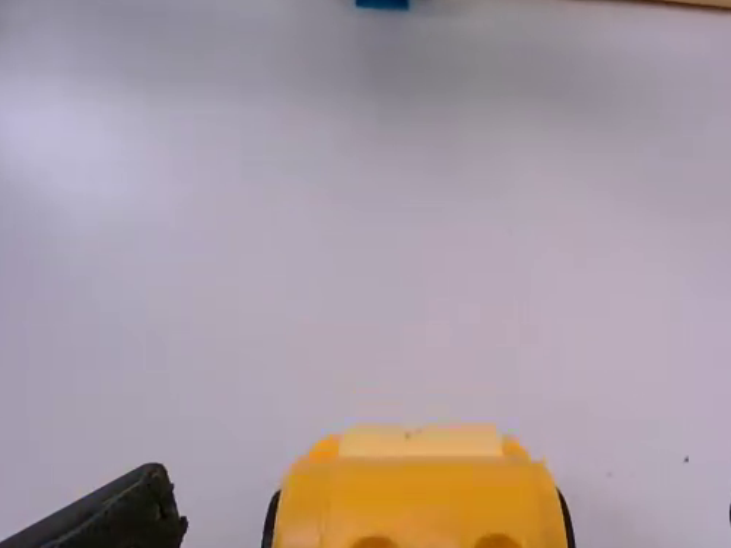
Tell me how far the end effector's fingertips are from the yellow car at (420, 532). Around 0.010 meters, I'd say.
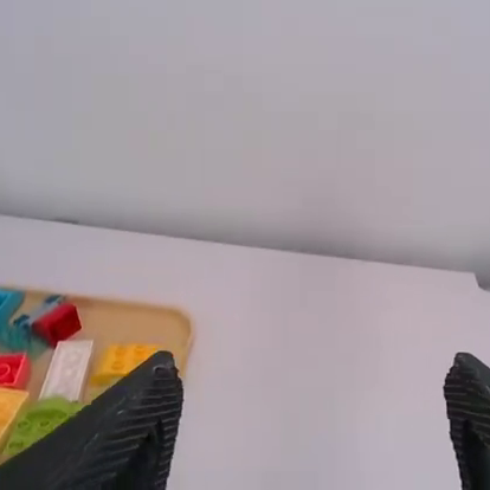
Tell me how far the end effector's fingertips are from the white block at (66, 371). Around 0.399 meters, I'd say.
